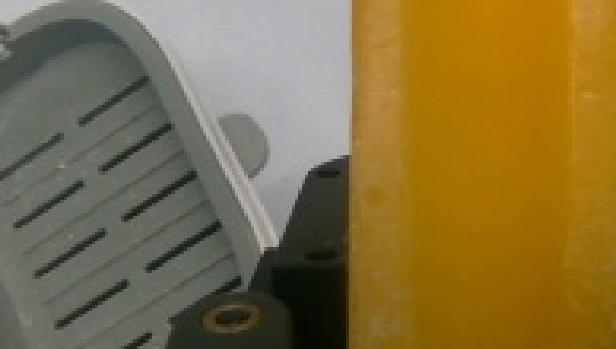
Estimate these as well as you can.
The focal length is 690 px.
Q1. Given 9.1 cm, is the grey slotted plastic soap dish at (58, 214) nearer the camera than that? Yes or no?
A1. No

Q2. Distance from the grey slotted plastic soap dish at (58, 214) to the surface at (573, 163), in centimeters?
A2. 16.9 cm

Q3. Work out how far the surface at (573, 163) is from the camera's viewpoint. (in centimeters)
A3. 7.2 cm

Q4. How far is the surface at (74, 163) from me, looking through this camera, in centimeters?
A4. 21.1 cm

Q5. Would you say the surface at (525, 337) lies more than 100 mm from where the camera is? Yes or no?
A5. No

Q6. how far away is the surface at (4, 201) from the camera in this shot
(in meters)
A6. 0.216 m

